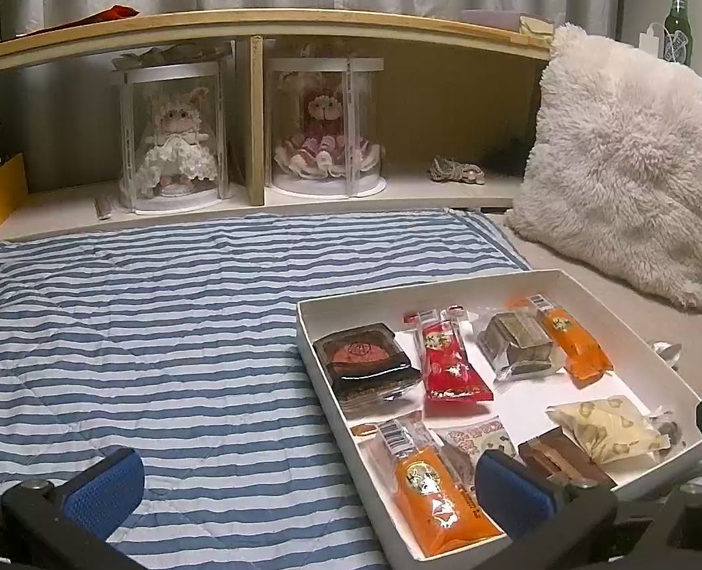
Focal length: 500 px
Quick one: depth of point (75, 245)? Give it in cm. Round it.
Close to 60 cm.
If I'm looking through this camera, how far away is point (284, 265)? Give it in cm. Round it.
About 59 cm.
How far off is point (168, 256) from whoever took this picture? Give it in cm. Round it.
About 58 cm from the camera.
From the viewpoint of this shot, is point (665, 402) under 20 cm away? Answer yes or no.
no
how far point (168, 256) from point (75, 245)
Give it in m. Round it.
Looks like 0.15 m.
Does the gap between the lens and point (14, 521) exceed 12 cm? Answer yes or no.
no
